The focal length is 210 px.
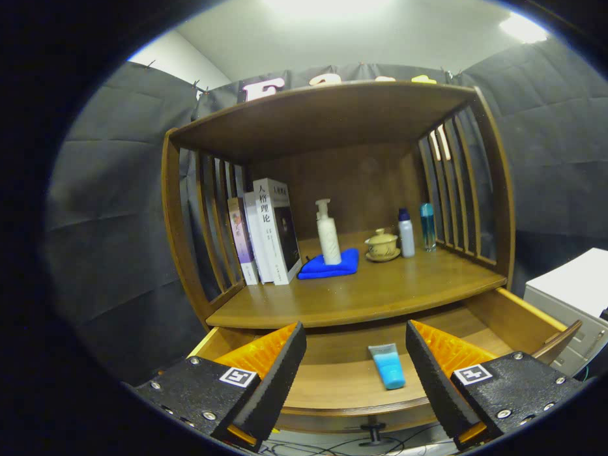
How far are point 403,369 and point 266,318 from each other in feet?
0.778

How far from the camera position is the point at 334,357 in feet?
0.998

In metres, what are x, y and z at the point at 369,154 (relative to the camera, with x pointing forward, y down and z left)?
(0.568, -0.248, -0.181)

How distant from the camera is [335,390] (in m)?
0.222

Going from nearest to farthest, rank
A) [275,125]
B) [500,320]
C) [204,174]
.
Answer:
[500,320]
[275,125]
[204,174]

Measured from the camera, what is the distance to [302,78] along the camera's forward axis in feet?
3.293

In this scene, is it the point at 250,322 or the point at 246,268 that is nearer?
the point at 250,322

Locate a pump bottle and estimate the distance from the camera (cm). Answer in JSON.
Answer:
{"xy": [328, 232], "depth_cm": 50.4}

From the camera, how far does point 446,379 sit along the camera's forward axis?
0.169ft

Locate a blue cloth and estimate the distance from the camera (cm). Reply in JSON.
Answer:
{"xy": [324, 270], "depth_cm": 46.7}

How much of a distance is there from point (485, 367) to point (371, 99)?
397mm

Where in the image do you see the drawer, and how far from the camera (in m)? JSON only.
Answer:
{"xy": [516, 321], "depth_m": 0.162}

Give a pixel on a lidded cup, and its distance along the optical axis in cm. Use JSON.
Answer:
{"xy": [381, 245], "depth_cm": 47.2}

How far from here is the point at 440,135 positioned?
0.393 meters

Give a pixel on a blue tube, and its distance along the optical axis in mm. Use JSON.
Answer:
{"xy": [388, 365], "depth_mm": 229}

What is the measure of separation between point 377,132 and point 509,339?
1.875 ft

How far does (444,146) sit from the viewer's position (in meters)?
0.400

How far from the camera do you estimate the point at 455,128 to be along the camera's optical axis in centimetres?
30.1

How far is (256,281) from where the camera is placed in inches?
19.37

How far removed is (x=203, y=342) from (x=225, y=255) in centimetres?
22.4

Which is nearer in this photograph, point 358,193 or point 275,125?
point 275,125

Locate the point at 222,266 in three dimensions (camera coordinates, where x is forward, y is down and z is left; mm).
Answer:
(452, 94, 187)

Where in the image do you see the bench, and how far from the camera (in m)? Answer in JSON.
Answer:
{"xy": [373, 292], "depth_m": 0.334}
